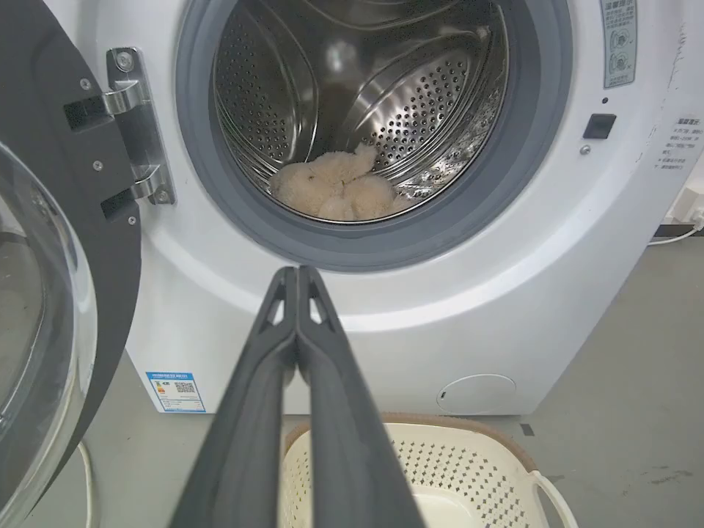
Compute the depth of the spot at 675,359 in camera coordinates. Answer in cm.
about 76.1 centimeters
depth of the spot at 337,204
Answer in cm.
about 50.9 centimeters
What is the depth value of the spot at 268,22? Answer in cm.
about 56.5 centimeters
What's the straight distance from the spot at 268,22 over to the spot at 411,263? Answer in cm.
about 47.5 centimeters
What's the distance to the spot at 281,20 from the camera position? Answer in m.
about 0.563 meters
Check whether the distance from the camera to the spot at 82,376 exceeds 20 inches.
no
